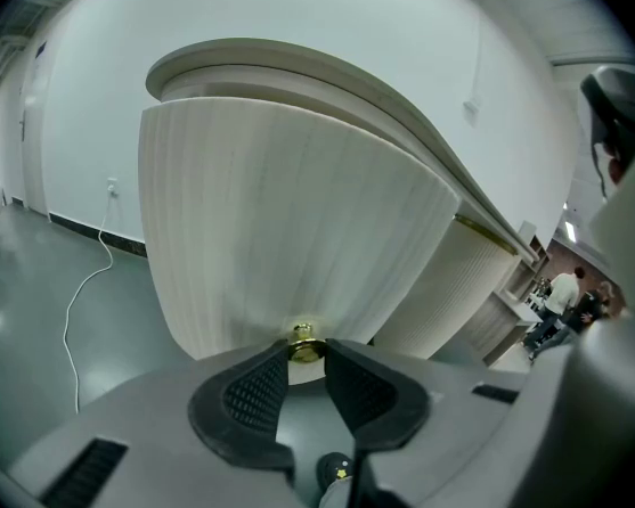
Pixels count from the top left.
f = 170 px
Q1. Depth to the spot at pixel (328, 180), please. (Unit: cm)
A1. 8.2 centimeters, roughly.

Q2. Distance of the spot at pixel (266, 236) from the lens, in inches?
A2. The depth is 3.5 inches.

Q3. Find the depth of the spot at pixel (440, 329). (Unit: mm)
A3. I'd estimate 543 millimeters.

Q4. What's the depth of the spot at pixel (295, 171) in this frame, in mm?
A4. 78 millimeters from the camera.

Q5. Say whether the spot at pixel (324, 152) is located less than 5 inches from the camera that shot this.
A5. Yep.

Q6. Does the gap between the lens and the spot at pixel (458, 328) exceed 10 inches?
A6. Yep.

